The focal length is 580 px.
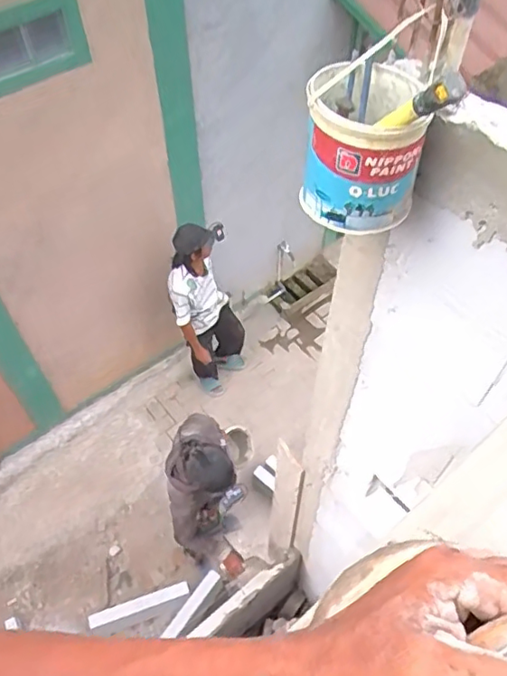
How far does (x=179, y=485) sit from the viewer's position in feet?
8.550

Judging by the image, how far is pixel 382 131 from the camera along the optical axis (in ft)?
2.565

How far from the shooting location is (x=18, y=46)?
203.4 cm

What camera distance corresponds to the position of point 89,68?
2.484 meters

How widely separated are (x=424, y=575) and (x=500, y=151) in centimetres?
72.4

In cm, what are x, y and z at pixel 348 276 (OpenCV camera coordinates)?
(21.2, -13.9, 129.8)

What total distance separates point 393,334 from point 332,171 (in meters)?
0.552

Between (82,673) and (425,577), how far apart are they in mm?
164

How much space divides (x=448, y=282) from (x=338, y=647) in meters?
0.928

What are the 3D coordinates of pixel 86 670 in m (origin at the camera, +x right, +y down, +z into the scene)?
(-0.079, 0.156, 0.274)

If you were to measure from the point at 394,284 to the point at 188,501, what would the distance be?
1784 mm

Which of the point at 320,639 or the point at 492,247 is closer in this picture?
the point at 320,639

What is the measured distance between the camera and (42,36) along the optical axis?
2061 mm

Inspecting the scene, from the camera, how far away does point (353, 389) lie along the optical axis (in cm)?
154.7

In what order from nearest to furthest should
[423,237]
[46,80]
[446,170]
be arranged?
[446,170]
[423,237]
[46,80]

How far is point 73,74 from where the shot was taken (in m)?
2.416

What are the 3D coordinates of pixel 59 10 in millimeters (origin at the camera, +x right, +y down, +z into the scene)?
(-679, -1145, 2017)

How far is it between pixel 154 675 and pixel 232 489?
2.394 metres

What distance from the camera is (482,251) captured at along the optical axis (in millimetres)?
943

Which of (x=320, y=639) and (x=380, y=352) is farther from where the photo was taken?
(x=380, y=352)

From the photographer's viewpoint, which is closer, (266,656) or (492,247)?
(266,656)

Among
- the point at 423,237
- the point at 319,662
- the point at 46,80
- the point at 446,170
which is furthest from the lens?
the point at 46,80

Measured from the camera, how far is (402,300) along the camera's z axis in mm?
1213
